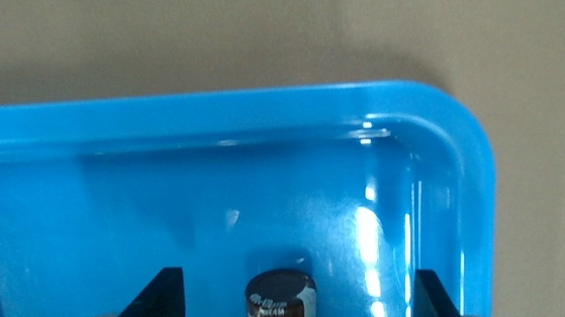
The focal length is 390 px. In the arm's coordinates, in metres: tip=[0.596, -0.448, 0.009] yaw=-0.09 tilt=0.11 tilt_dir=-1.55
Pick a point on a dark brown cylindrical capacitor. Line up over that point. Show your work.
Dark brown cylindrical capacitor: at (281, 295)
Spot straight below the gripper: (299, 290)
Gap right in the image ≈ -0.007 m
Gap up in the image ≈ 0.002 m
Image right, in the arm's axes = (cos(yaw), sin(yaw)) = (cos(-0.09), sin(-0.09)) = (0.996, -0.090)
Image up, in the arm's axes = (-sin(yaw), cos(yaw)) = (0.090, 0.996)
Move = gap right · image right + gap up · image up = -0.007 · (0.996, -0.090) + 0.002 · (0.090, 0.996) = (-0.007, 0.003) m
Goal = tip + move = (0.596, -0.448) + (-0.007, 0.003) = (0.589, -0.445) m
Distance to move = √((-0.007)² + 0.003²) = 0.008 m
Lined up already (within 0.02 m)? 0.008 < 0.02, so yes
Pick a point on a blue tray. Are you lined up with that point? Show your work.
Blue tray: at (357, 186)
Spot straight below the gripper: (299, 290)
Gap right in the image ≈ 0.025 m
Gap up in the image ≈ 0.041 m
Image right, in the arm's axes = (cos(yaw), sin(yaw)) = (cos(-0.09), sin(-0.09)) = (0.996, -0.090)
Image up, in the arm's axes = (-sin(yaw), cos(yaw)) = (0.090, 0.996)
Move = gap right · image right + gap up · image up = 0.025 · (0.996, -0.090) + 0.041 · (0.090, 0.996) = (0.029, 0.039) m
Goal = tip + move = (0.596, -0.448) + (0.029, 0.039) = (0.625, -0.409) m
Distance to move = √(0.029² + 0.039²) = 0.049 m
Lined up (within 0.02 m)? 0.049 ≥ 0.02, so no
